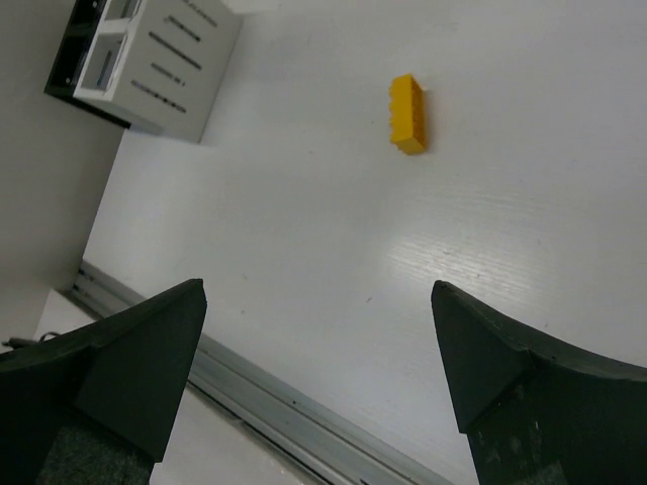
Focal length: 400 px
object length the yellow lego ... 70 mm
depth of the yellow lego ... 342 mm
